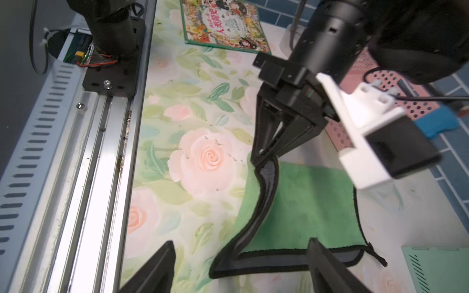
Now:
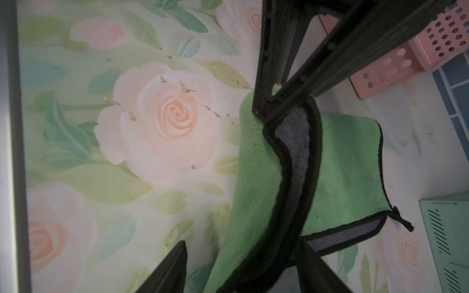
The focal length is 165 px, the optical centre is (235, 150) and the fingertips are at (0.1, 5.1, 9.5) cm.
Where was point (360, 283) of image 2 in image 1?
out of view
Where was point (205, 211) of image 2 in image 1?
[221, 219]
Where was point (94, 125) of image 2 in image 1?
[168, 159]
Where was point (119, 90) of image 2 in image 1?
[182, 142]
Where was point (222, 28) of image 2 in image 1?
[243, 109]
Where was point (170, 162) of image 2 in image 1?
[204, 184]
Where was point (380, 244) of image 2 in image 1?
[361, 277]
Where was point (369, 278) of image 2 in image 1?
out of view
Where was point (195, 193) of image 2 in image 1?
[217, 206]
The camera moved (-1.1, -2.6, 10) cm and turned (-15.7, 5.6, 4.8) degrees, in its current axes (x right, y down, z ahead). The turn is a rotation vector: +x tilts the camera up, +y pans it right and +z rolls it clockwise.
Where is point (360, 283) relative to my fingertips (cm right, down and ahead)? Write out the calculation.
In image 1: out of view, so can't triangulate
Estimated depth ≈ 19.9 cm
Right of the camera ≈ 15.1 cm
Down from the camera ≈ 15.0 cm
From the fingertips = (right, down, depth) - fingertips = (15.1, 15.0, 19.9) - (0.1, 5.1, 9.5) = (15.0, 9.9, 10.4) cm
If I closed now, would that point be between the fingertips? no
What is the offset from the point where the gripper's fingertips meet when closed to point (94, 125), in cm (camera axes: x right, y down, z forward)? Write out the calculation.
In image 1: (168, 159)
Lens distortion: small
Corrected for the turn = (168, 159) rotated by (15.7, -5.6, -4.8) degrees = (146, 119)
Parallax in x = 146 - 94 = 52 px
Pixels from centre = 146 - 235 = -89 px
Depth = (focal length × move right - pixels from centre × move ahead) / parallax = (165 × (-1.1) - (-89) × 10) / 52 = (-181.5 - (-890)) / 52 = 708.5 / 52 = 13.6 cm
Right of the camera = (x - centre x) × depth / focal length = (94 - 235) × 13.6 / 165 = -11.6 cm
Down from the camera = (y - centre y) × depth / focal length = (125 - 150) × 13.6 / 165 = -2.1 cm
From the fingertips = (right, down, depth) - fingertips = (-11.6, -2.1, 13.6) - (0.1, 5.1, 9.5) = (-11.7, -7.2, 4.1) cm
If I closed now, would that point be between the fingertips? no
